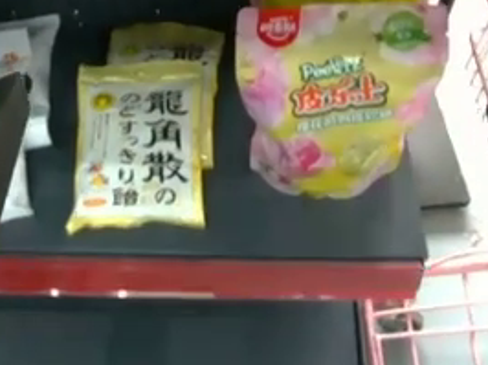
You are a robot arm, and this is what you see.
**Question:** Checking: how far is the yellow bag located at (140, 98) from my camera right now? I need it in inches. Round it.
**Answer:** Depth: 25 in.

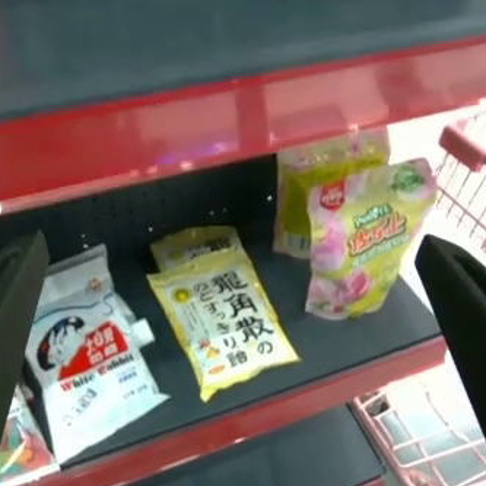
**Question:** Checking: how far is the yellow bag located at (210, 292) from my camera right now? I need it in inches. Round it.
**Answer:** Depth: 25 in.

